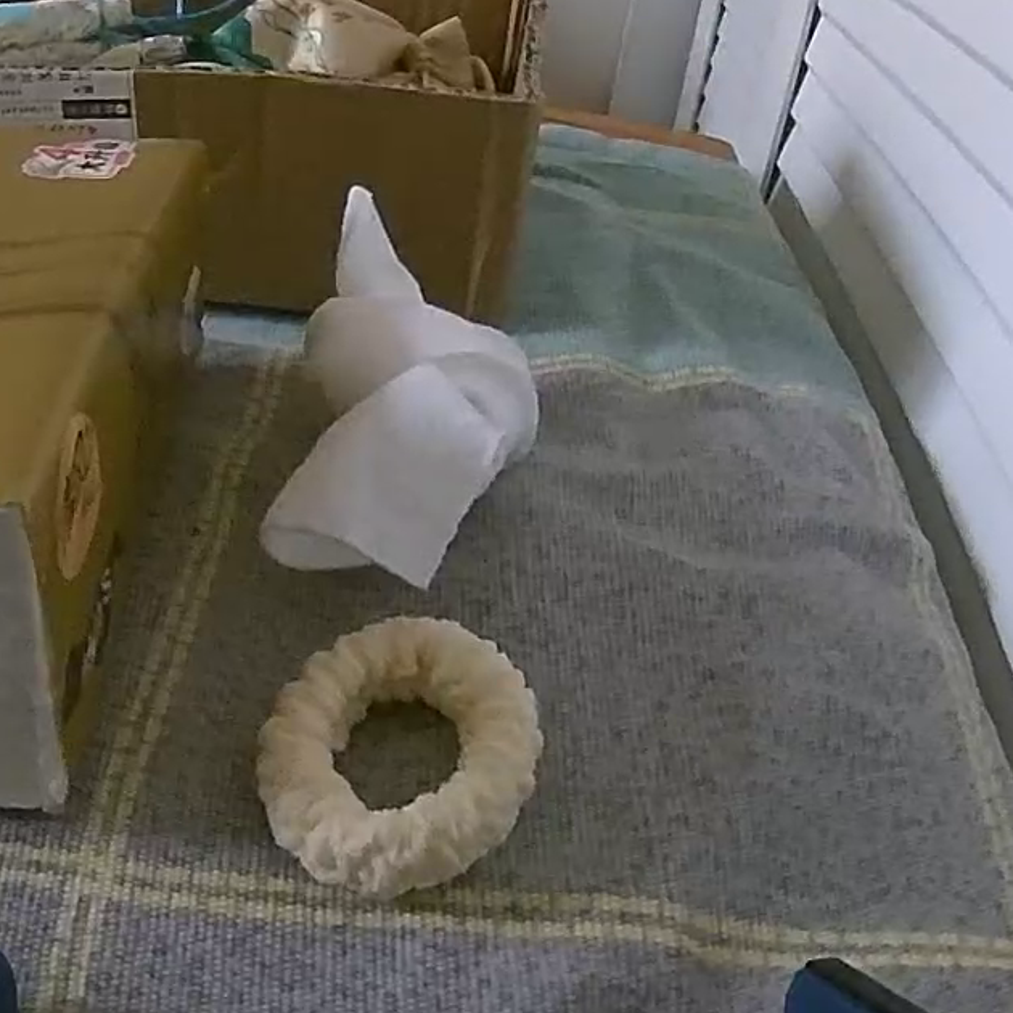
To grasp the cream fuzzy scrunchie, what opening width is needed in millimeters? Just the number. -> 44
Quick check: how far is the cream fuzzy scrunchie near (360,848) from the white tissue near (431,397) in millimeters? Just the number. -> 76
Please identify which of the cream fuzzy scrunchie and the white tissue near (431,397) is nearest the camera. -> cream fuzzy scrunchie
